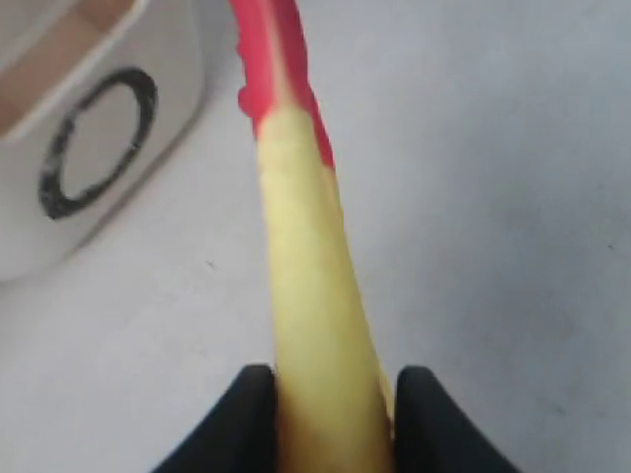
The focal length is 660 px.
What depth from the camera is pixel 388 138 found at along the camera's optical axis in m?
0.316

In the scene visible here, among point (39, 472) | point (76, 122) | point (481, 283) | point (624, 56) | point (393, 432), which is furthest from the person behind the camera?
point (624, 56)

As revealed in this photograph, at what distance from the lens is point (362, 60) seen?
0.332 meters

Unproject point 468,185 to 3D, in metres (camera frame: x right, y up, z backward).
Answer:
(0.072, 0.024, -0.306)

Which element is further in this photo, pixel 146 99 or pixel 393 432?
pixel 146 99

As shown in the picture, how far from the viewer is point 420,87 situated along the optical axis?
0.326 m

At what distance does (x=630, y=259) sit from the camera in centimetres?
29.3

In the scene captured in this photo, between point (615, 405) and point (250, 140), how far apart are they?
19.7cm

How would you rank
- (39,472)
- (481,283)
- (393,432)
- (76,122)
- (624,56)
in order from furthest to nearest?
1. (624,56)
2. (481,283)
3. (39,472)
4. (76,122)
5. (393,432)

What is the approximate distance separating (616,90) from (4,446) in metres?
0.319

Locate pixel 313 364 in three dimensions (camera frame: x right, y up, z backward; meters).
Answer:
(0.000, -0.021, -0.109)

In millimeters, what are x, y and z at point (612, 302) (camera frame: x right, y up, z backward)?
(130, -29, -285)

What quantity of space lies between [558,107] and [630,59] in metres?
0.050

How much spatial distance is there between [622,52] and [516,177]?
0.094m

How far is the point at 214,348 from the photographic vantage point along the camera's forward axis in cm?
27.8

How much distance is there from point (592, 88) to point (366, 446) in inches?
10.98

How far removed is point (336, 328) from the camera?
0.113 metres

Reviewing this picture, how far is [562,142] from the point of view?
12.41 inches

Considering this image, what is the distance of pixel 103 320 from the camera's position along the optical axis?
28.2 cm

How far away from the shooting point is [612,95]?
1.067 feet

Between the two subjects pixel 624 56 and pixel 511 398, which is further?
pixel 624 56

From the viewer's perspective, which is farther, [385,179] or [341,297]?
[385,179]

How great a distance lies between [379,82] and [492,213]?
0.285ft
